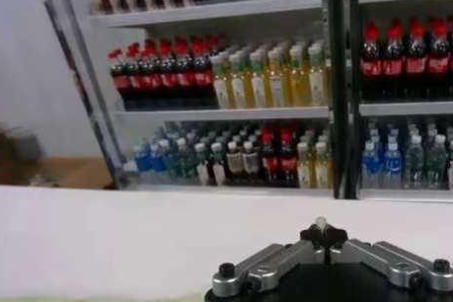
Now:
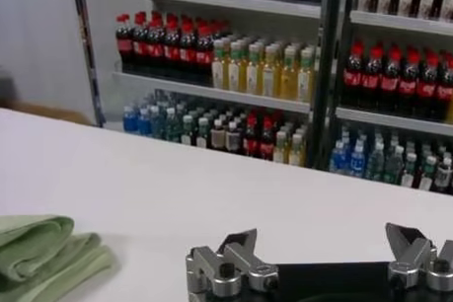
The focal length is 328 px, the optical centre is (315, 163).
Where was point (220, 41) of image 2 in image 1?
[218, 57]
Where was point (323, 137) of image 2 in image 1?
[349, 138]
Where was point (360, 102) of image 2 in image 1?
[386, 93]
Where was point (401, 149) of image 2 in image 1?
[442, 138]
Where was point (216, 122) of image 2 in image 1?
[230, 145]
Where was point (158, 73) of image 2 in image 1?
[161, 105]
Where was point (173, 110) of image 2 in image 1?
[183, 140]
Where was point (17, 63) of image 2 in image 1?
[36, 120]
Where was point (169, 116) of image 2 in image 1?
[180, 148]
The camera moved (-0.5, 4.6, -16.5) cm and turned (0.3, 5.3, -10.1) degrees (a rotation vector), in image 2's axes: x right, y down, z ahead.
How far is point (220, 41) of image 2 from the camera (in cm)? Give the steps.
In image 1: (218, 57)
Lens distortion: small
Without the rotation = (218, 57) rotated by (-0.3, -5.3, 10.1) degrees = (205, 37)
Parallax in x = 205 - 220 = -15 px
Pixels from centre = 205 - 315 = -110 px
Depth = (focal length × move right - pixels from centre × move ahead) / parallax = (328 × (-0.5) - (-110) × (-16.5)) / (-15) = (-164 - 1815) / (-15) = -1979 / (-15) = 131.9 cm
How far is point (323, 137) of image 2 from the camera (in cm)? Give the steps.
In image 1: (349, 138)
Lens distortion: small
Without the rotation = (349, 138) rotated by (-0.3, -5.3, 10.1) degrees = (322, 144)
Parallax in y = 144 - 137 = 7 px, too small to triangulate
Estimated depth ≈ 129.4 cm
